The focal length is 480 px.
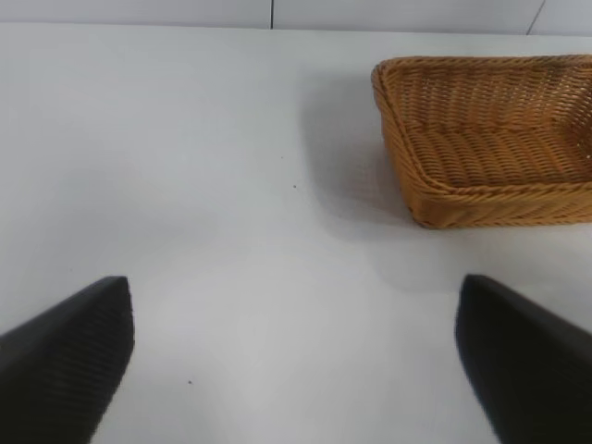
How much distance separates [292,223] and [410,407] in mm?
190

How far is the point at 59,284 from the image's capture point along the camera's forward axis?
0.393 m

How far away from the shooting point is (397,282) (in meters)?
0.420

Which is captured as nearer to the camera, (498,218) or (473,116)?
(498,218)

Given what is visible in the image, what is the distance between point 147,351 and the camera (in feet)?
1.182

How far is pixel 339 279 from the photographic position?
41.7 cm

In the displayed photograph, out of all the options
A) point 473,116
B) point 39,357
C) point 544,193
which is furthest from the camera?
point 473,116

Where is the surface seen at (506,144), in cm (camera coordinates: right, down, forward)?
(22.7, -7.2, 53.3)

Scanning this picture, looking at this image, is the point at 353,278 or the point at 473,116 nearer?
the point at 353,278

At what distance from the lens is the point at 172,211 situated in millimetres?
455

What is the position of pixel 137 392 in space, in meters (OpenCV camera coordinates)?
(-0.116, 0.130, 0.340)

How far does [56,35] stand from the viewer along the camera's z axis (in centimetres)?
62.8

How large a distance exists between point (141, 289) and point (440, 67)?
0.366 m

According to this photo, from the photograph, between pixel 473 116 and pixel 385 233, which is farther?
pixel 473 116

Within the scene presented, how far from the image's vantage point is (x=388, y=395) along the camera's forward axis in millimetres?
352

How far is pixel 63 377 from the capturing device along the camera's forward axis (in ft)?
0.299

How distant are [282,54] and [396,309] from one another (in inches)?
15.53

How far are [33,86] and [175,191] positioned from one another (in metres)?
0.241

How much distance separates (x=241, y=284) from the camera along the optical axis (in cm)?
40.6

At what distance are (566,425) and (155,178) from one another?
17.66 inches

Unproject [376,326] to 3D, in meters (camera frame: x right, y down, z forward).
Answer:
(0.060, 0.095, 0.389)

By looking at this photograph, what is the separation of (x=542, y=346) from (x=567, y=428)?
14mm

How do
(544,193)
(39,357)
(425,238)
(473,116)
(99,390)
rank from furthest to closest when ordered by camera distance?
(473,116) > (425,238) > (544,193) > (99,390) > (39,357)
